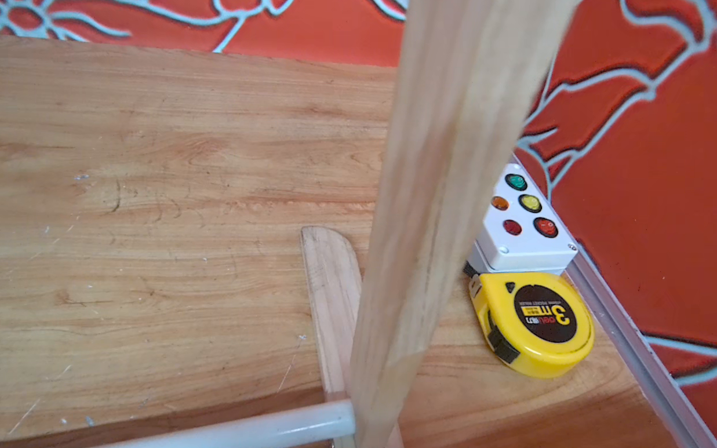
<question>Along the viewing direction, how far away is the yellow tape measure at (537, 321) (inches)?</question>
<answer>7.8</answer>
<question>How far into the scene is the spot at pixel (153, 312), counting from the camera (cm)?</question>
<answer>20.0</answer>
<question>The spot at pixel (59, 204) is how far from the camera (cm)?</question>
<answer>23.9</answer>
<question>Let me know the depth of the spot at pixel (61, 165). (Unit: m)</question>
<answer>0.261</answer>
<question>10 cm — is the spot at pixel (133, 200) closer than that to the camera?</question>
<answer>no</answer>
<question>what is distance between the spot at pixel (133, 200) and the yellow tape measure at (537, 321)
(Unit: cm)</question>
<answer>24.8</answer>
